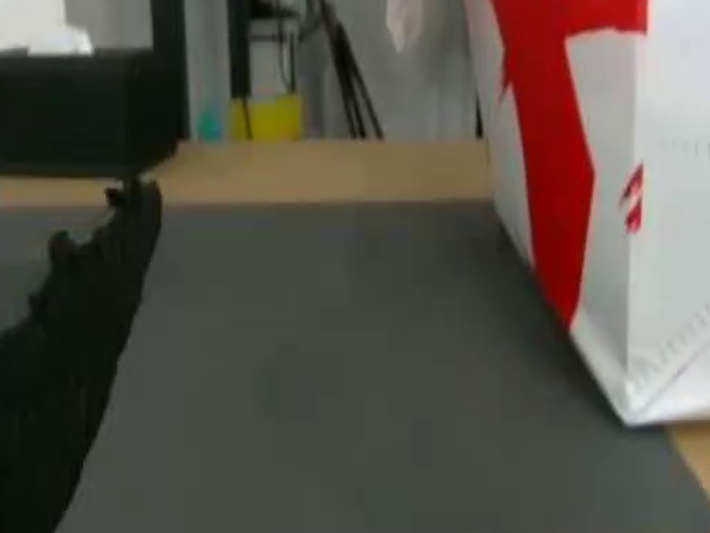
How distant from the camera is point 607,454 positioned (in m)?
0.301

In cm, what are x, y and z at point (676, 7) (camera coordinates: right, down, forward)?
(13.1, -7.9, 26.8)

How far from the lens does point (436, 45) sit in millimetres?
3143

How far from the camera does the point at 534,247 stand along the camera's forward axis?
1.171 feet

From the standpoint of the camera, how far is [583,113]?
298 mm

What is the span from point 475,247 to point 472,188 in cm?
16.1

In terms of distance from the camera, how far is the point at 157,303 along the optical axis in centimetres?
44.7

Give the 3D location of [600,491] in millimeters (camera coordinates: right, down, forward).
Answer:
(100, 69, 280)

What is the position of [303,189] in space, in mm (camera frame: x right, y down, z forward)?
(-51, -58, 689)

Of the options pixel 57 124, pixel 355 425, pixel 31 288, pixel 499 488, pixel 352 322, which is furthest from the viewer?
pixel 57 124

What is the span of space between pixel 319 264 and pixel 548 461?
0.793 ft

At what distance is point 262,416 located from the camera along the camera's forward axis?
33.1 centimetres

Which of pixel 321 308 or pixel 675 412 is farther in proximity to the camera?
pixel 321 308

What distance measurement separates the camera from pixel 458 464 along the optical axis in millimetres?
298

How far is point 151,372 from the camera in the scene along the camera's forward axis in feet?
1.214

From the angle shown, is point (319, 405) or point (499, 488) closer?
point (499, 488)

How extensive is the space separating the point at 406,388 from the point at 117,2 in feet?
2.757

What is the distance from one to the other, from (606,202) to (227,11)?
134.1 centimetres

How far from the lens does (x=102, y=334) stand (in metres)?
0.100

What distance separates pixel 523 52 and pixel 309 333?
172 mm

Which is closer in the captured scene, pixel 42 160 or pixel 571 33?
pixel 571 33

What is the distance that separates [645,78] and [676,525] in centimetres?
13.3

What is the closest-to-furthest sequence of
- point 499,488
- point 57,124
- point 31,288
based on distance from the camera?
point 31,288, point 499,488, point 57,124
